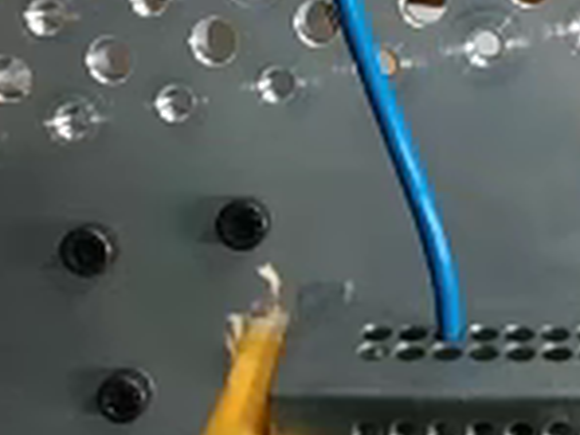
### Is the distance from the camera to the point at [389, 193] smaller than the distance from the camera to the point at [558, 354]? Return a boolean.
false

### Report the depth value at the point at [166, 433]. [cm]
Looking through the camera, the point at [166, 433] is about 24.4 cm away.

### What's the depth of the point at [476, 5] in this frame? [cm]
The scene depth at the point at [476, 5] is 21.5 cm.

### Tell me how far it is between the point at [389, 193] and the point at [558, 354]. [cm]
A string stretched from the point at [389, 193] to the point at [558, 354] would measure 11.5 cm.

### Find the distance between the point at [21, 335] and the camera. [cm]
The camera is separated from the point at [21, 335] by 24.5 cm.

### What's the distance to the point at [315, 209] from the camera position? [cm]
Measured from the camera, the point at [315, 209] is 22.9 cm away.

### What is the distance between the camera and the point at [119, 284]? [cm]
In this image, the depth of the point at [119, 284] is roughly 23.9 cm.

